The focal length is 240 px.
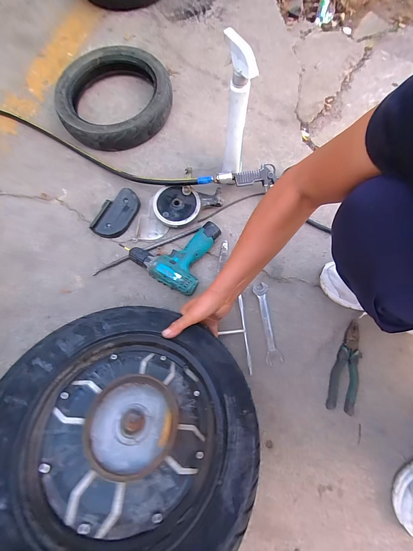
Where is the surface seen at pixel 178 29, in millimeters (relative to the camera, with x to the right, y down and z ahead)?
(-97, -853, 816)

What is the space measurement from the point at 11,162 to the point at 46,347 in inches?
25.50

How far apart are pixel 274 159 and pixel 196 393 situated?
2.099ft

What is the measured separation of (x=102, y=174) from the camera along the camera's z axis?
674 mm

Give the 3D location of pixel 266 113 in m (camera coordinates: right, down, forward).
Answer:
(0.184, -0.495, 0.720)

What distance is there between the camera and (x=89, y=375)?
1.182 feet

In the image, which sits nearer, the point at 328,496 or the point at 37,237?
the point at 328,496

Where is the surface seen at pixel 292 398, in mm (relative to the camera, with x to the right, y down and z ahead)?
(187, 269, 514)

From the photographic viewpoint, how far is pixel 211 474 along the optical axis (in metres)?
0.322

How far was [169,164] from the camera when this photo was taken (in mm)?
679

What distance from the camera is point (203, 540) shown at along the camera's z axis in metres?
0.277

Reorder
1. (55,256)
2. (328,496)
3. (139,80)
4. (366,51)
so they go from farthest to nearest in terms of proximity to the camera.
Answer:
(366,51) → (139,80) → (55,256) → (328,496)

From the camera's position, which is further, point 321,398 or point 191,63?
point 191,63

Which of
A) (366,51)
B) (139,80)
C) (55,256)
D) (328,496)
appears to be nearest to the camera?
(328,496)

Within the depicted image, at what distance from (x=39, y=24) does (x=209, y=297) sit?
1.170 m

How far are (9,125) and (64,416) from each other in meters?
0.865

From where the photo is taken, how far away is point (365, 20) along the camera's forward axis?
0.969m

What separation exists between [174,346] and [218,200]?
39.1cm

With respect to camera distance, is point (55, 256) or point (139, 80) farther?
point (139, 80)

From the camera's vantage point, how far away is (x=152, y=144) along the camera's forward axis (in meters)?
0.690

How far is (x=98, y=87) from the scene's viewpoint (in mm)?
737

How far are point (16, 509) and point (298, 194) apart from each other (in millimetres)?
510

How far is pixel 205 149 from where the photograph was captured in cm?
70.5
